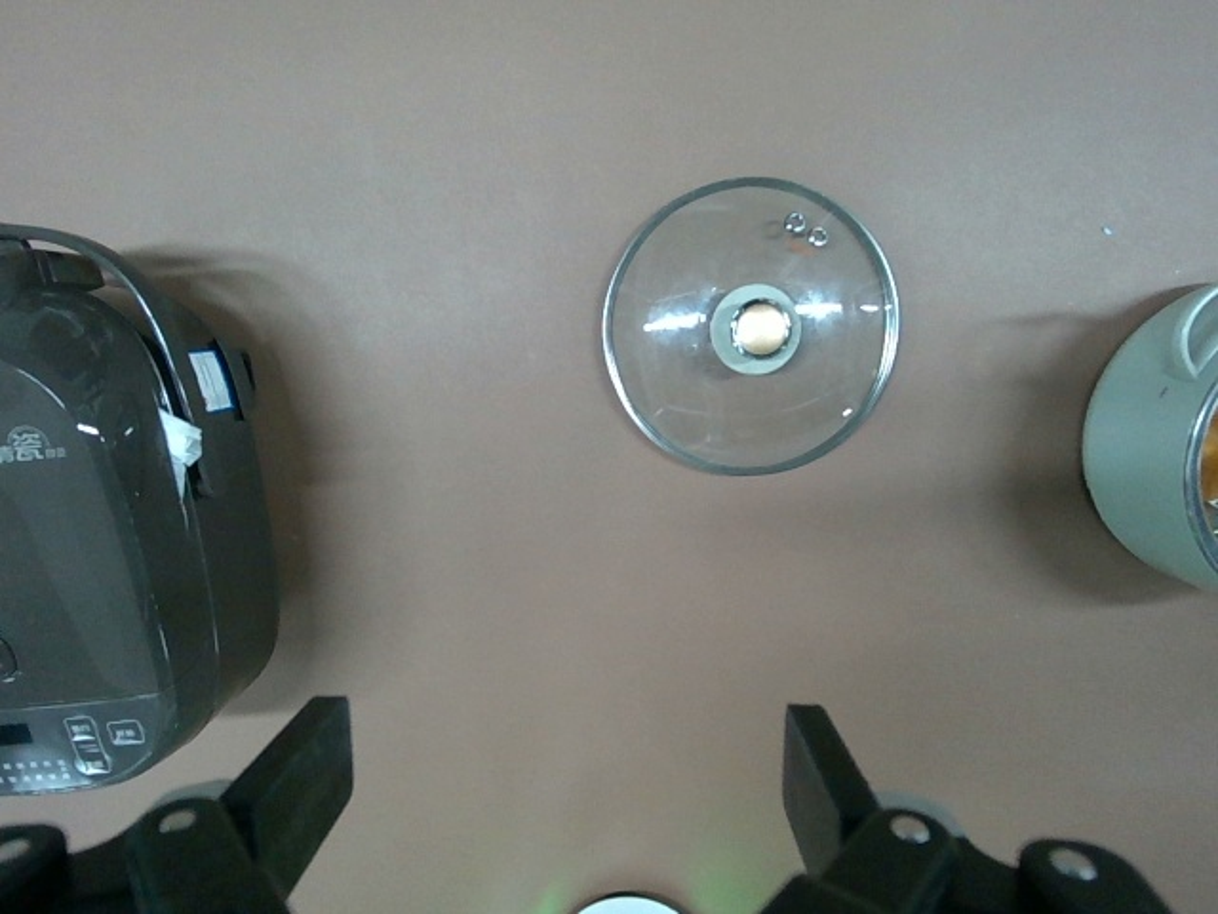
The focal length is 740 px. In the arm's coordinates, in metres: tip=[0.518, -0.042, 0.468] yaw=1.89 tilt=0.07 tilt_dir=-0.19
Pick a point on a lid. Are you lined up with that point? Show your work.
Lid: at (750, 305)
Going straight down, the gripper lands at: (621, 456)
Offset right in the picture: about 0.101 m
Offset up in the picture: about 0.121 m
Picture right, in the arm's axes = (cos(yaw), sin(yaw)) = (cos(1.89), sin(1.89)) = (-0.314, 0.949)
Picture up, in the arm's axes = (-sin(yaw), cos(yaw)) = (-0.949, -0.314)
Move = offset right * picture right + offset up * picture up = 0.101 * (-0.314, 0.949) + 0.121 * (-0.949, -0.314) = (-0.147, 0.058) m
New position = tip + move = (0.518, -0.042) + (-0.147, 0.058) = (0.371, 0.016) m
Length of the move = sqrt((-0.147)^2 + 0.058^2) = 0.158 m
Lined up (within 0.02 m)? 0.158 >= 0.02, so no
